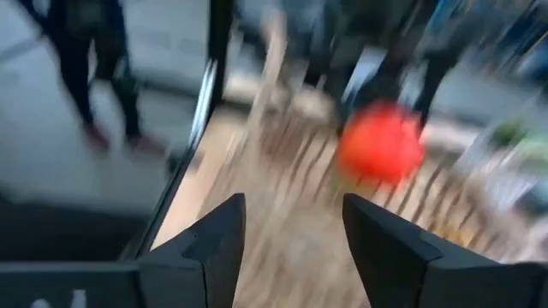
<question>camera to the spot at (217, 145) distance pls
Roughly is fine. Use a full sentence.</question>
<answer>The camera sees the spot at (217, 145) at a depth of 54 cm.</answer>
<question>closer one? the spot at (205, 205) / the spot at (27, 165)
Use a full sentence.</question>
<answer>Measured from the camera, the closer of the spot at (205, 205) and the spot at (27, 165) is the spot at (205, 205).</answer>
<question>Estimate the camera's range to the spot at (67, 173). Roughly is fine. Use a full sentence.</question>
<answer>The estimated depth of the spot at (67, 173) from the camera is 124 cm.</answer>
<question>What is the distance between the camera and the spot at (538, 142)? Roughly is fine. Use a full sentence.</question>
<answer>From where the picture was taken, the spot at (538, 142) is about 51 cm away.</answer>
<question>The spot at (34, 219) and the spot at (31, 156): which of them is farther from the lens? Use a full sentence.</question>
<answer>In this photo, of the spot at (34, 219) and the spot at (31, 156), the more distant one is the spot at (31, 156).</answer>
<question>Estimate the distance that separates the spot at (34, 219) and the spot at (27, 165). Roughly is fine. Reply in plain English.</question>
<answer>Straight-line distance, the spot at (34, 219) to the spot at (27, 165): 91 cm.</answer>
